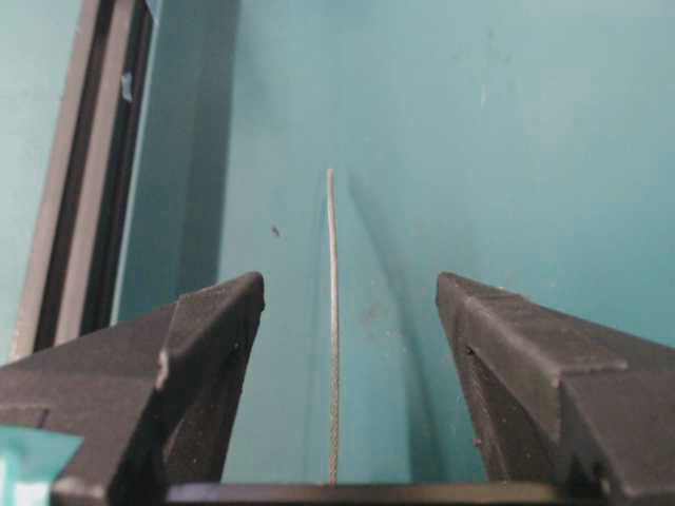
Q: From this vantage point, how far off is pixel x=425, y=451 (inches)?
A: Estimated at 8.2 inches.
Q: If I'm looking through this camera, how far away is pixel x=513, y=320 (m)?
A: Somewhere near 0.106 meters.
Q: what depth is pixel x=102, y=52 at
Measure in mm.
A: About 237 millimeters from the camera.
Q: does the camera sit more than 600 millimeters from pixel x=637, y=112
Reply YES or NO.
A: NO
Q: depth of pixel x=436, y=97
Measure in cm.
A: Its depth is about 25.7 centimeters.
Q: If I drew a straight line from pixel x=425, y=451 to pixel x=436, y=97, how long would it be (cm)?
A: Best guess: 13.0 centimeters.
